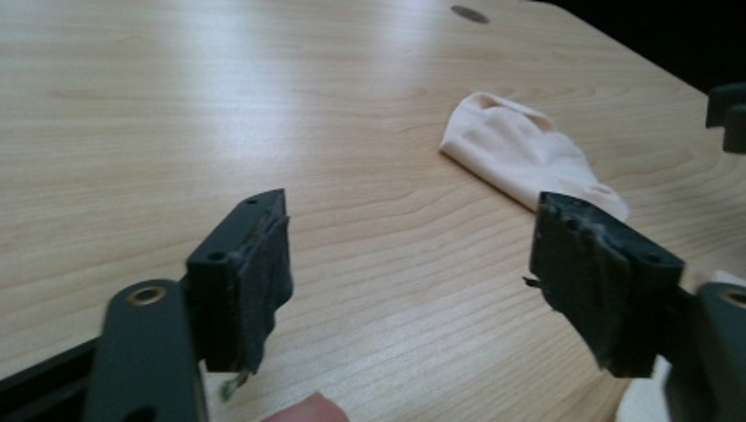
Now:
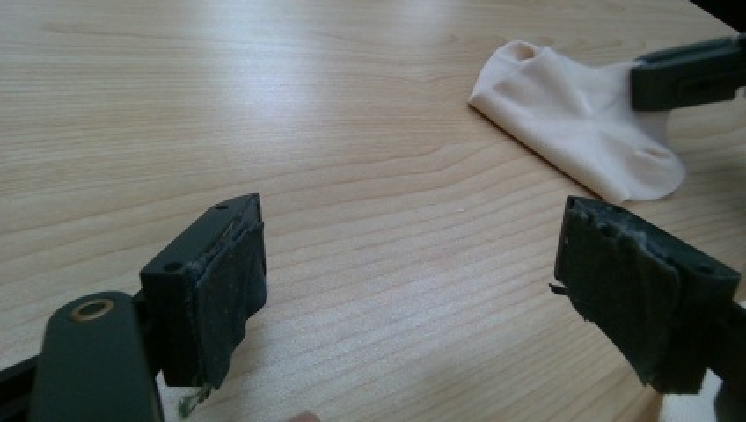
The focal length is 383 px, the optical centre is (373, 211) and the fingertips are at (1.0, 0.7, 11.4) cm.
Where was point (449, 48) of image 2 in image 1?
[419, 100]
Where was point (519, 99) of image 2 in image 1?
[485, 145]
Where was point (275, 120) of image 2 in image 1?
[262, 172]
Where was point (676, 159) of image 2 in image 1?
[617, 195]
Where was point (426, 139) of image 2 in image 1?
[400, 184]
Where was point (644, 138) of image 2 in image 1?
[591, 177]
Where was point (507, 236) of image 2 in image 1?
[476, 270]
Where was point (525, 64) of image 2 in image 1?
[487, 112]
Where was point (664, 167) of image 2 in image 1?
[610, 201]
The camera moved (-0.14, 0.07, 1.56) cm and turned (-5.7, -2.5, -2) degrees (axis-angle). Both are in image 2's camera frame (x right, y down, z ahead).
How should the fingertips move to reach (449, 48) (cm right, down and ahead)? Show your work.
Match in image 1: (419, 100)
Lens distortion: small
Corrected for the turn = (419, 100) rotated by (5.7, 2.5, 2) degrees = (443, 59)
Shift in y = 59 - 48 = 11 px
Pixels from centre = 59 - 211 = -152 px
Depth = (focal length * move down - pixels from centre * move ahead) / shift = (383 * 0.07 - (-152) * 1.56) / 11 = (26.81 - (-237.12)) / 11 = 263.93 / 11 = 24.0 cm
Right of the camera = (x - centre x) * depth / focal length = (449 - 373) * 24.0 / 383 = 4.8 cm
Down from the camera = (y - centre y) * depth / focal length = (48 - 211) * 24.0 / 383 = -10.2 cm
Offset = (right, down, depth) - fingertips = (4.8, -10.2, 24.0) - (1.0, 0.7, 11.4) = (3.8, -10.9, 12.6) cm
If I closed now, would that point be between the fingertips? no
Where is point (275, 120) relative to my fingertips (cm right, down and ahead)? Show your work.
Match in image 1: (262, 172)
Lens distortion: small
Corrected for the turn = (262, 172) rotated by (5.7, 2.5, 2) degrees = (280, 130)
Shift in y = 130 - 120 = 10 px
Pixels from centre = 130 - 211 = -81 px
Depth = (focal length * move down - pixels from centre * move ahead) / shift = (383 * 0.07 - (-81) * 1.56) / 10 = (26.81 - (-126.36)) / 10 = 153.17 / 10 = 15.3 cm
Right of the camera = (x - centre x) * depth / focal length = (275 - 373) * 15.3 / 383 = -3.9 cm
Down from the camera = (y - centre y) * depth / focal length = (120 - 211) * 15.3 / 383 = -3.6 cm
Offset = (right, down, depth) - fingertips = (-3.9, -3.6, 15.3) - (1.0, 0.7, 11.4) = (-4.9, -4.3, 3.9) cm
If I closed now, would that point be between the fingertips? no
